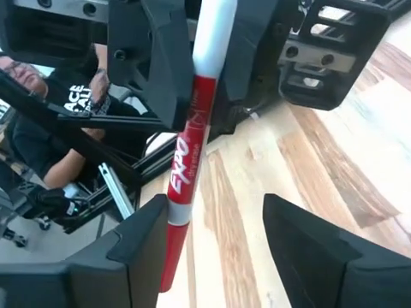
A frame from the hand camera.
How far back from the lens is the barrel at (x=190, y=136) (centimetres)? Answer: 9.8 cm.
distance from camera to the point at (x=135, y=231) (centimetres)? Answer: 7.3 cm or so.
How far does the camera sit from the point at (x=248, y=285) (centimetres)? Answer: It's roughly 33.4 cm from the lens.
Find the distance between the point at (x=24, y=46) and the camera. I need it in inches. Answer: That's 5.8 in.
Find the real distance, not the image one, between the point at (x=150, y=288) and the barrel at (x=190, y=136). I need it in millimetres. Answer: It comes to 50 mm.
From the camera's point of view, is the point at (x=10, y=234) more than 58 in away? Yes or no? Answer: yes
